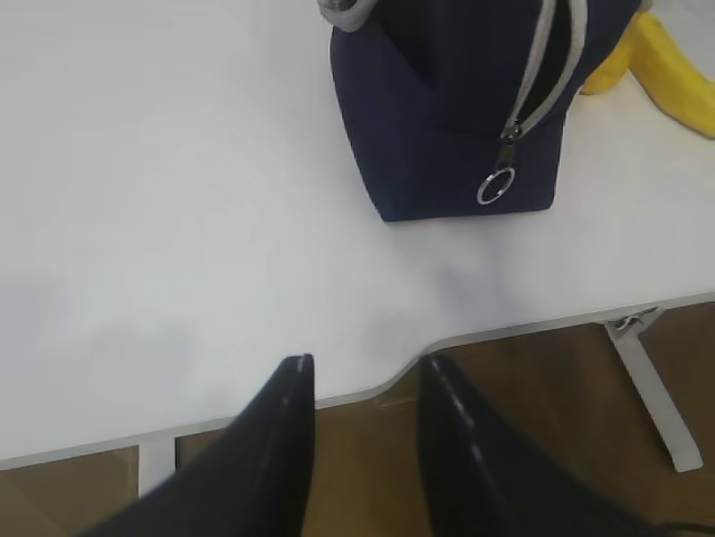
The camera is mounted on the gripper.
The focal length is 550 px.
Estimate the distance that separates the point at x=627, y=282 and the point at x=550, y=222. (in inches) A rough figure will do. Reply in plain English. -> ~3 inches
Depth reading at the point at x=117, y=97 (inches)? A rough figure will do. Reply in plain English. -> I'd estimate 18 inches.
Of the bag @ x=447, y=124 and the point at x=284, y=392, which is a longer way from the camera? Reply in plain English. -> The bag @ x=447, y=124 is farther.
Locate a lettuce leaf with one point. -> I can't find the lettuce leaf in this picture.
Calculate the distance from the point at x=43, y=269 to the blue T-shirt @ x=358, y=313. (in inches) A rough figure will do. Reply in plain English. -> I can't answer that: there isn't a blue T-shirt in the photo.
